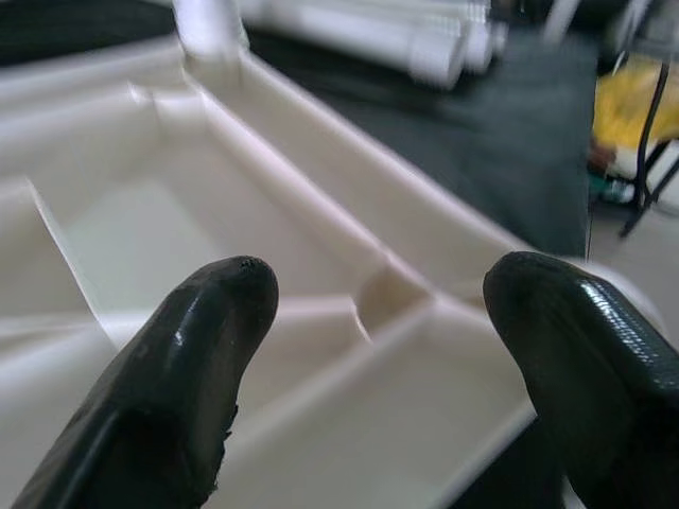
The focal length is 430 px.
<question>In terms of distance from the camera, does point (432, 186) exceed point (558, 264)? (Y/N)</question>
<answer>Y</answer>
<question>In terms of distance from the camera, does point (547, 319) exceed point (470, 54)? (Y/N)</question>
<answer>N</answer>
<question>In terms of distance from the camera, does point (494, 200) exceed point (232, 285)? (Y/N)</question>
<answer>Y</answer>
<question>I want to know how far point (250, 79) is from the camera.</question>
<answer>12.8 inches</answer>
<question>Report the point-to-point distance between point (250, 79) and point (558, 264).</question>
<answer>11.8 inches</answer>
